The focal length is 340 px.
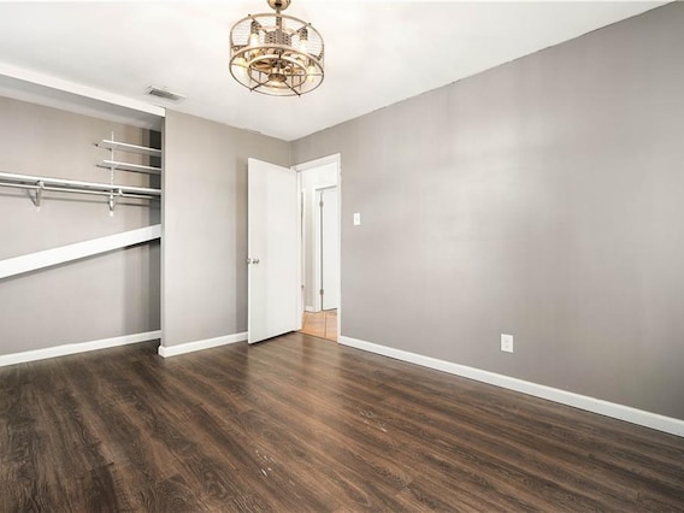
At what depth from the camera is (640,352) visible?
2175 millimetres

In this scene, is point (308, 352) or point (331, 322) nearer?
point (308, 352)

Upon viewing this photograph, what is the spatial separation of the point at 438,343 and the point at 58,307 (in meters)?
3.75

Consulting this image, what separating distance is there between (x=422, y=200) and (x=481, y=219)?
23.1 inches

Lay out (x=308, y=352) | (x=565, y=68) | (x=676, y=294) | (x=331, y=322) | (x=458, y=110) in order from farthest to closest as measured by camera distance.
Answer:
1. (x=331, y=322)
2. (x=308, y=352)
3. (x=458, y=110)
4. (x=565, y=68)
5. (x=676, y=294)

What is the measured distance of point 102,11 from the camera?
199cm

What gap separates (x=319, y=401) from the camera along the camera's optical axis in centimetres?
240

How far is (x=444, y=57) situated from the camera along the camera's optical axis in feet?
8.50

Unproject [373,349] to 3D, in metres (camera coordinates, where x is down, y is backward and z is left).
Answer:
(0.98, -3.58, -0.33)

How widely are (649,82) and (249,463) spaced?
3.14 metres

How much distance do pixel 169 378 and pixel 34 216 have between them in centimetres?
213

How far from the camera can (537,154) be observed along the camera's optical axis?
2.55m

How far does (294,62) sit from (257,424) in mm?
2126

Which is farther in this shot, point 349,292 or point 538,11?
point 349,292

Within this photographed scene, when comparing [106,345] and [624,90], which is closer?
[624,90]

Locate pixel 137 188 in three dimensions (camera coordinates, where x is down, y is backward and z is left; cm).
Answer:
(-73, -355, 220)

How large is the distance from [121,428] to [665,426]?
3.21 meters

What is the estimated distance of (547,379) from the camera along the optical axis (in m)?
2.51

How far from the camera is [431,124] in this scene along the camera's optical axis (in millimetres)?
3148

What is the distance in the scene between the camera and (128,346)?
3.68 meters

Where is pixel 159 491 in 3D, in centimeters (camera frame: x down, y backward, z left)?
(105, -147, 81)

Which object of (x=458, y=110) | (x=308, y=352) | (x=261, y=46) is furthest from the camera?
(x=308, y=352)

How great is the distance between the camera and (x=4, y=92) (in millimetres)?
2889
